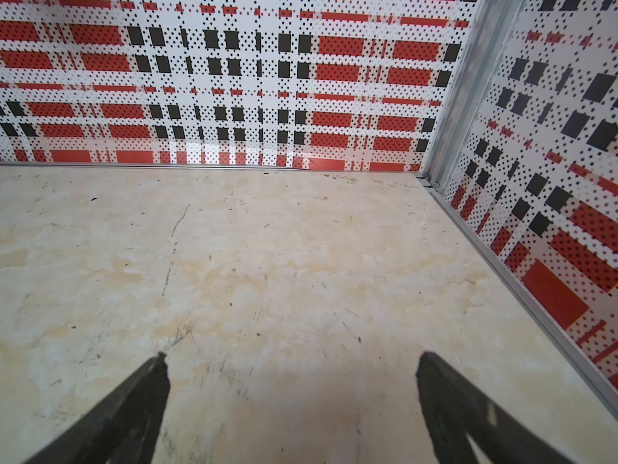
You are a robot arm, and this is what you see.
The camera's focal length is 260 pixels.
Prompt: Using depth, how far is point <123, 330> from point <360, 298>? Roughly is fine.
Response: 0.22 metres

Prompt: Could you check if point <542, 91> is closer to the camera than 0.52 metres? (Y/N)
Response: Y

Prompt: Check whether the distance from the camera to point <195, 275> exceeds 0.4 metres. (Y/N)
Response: N

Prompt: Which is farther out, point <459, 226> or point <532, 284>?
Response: point <459, 226>

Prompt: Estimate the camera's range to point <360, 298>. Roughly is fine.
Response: 0.27 metres

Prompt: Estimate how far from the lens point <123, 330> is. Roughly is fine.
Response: 0.21 metres

